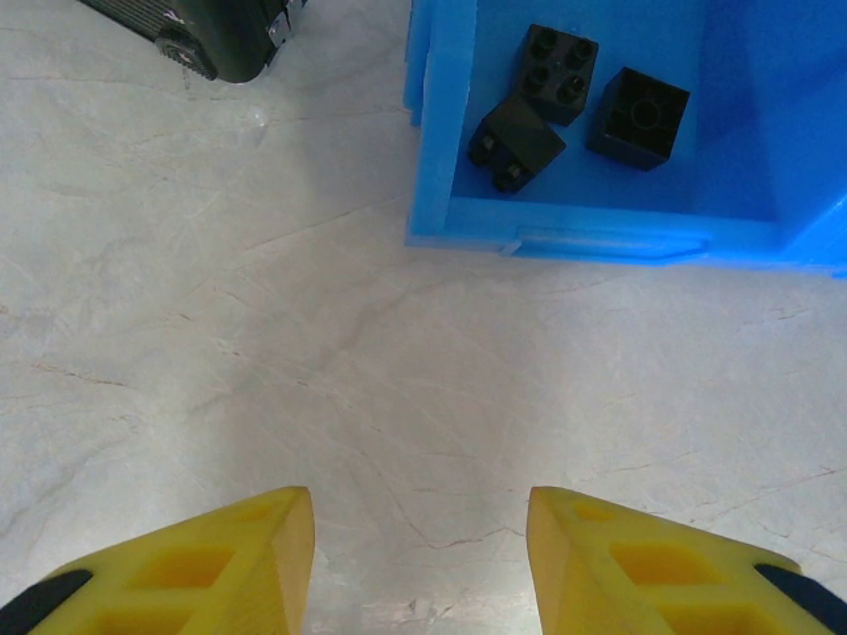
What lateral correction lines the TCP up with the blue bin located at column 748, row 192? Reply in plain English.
Should be 133 mm right.
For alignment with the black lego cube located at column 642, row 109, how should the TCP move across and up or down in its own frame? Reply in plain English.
The gripper should go 98 mm right and 56 mm up.
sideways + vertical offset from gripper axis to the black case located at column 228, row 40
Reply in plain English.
To line the gripper up with the black case located at column 228, row 40 in its own frame, it should move 68 mm left and 81 mm up.
